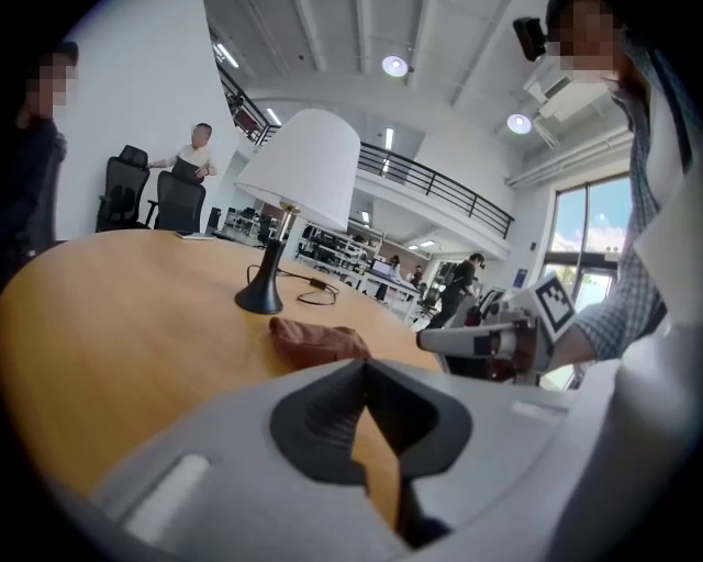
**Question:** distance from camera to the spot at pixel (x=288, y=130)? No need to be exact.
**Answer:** About 19 cm.

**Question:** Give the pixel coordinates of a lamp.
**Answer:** (x=299, y=170)

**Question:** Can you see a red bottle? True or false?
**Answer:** False.

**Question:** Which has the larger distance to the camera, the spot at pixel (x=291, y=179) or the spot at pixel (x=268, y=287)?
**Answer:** The spot at pixel (x=268, y=287).

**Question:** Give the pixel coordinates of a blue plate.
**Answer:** Blue plate not found.

